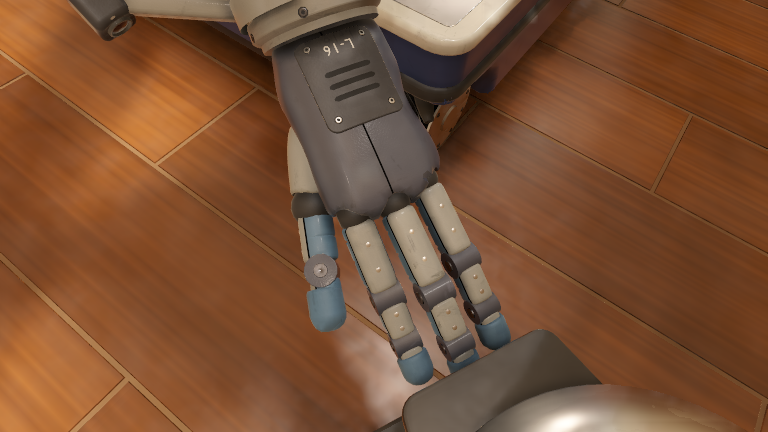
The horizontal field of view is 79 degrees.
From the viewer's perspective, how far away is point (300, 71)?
19.0cm

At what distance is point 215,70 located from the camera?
578mm

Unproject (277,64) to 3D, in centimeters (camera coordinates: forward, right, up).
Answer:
(19.7, -4.5, 6.4)

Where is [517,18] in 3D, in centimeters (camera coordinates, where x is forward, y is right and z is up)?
(44.4, 12.6, 18.7)

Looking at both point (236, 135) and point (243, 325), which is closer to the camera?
point (243, 325)

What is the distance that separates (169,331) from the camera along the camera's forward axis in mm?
405

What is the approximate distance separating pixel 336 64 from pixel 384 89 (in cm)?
2.2

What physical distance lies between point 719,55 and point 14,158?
0.888 metres

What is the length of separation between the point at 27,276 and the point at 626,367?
54.2 cm

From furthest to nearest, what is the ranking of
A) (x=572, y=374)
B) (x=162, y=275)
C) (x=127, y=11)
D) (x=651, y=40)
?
1. (x=651, y=40)
2. (x=162, y=275)
3. (x=127, y=11)
4. (x=572, y=374)

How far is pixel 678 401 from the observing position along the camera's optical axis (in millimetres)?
172

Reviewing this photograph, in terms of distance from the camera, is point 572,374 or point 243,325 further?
point 243,325

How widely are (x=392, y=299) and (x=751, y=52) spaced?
0.749 metres

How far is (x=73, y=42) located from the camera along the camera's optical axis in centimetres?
58.9

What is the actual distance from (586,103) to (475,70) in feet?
0.806

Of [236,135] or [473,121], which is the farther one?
[473,121]

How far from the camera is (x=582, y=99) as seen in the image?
592mm

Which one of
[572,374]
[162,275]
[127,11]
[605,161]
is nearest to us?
[572,374]

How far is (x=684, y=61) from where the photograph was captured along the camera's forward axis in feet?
2.117

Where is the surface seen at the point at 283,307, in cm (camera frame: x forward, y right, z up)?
(42.3, -9.1, -8.3)

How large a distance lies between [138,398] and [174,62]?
39.9 centimetres

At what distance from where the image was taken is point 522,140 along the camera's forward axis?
549 mm

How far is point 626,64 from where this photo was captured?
0.634 m
